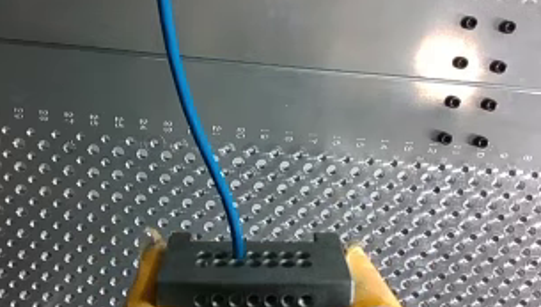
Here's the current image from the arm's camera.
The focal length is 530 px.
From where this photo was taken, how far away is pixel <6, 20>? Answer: It's about 41 centimeters away.
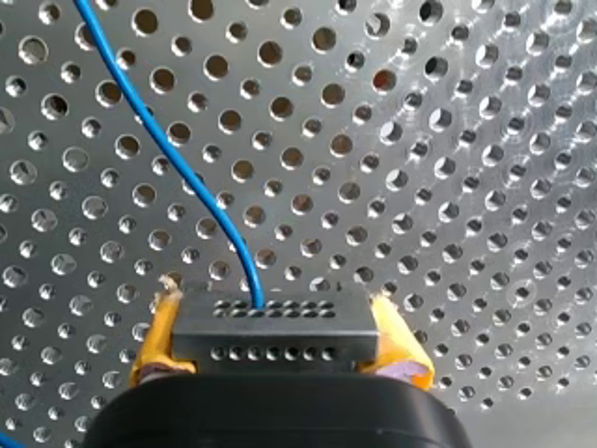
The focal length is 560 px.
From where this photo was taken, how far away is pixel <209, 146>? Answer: It's about 22 centimeters away.
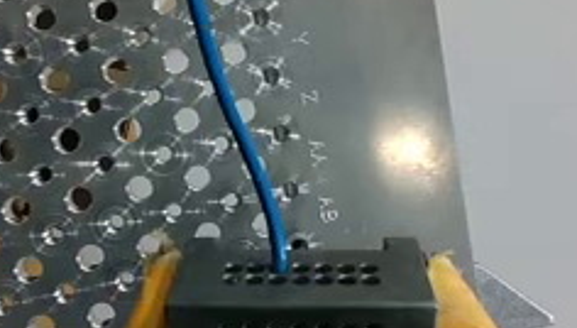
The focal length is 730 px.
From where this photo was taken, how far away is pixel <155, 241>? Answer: It's about 25 centimeters away.
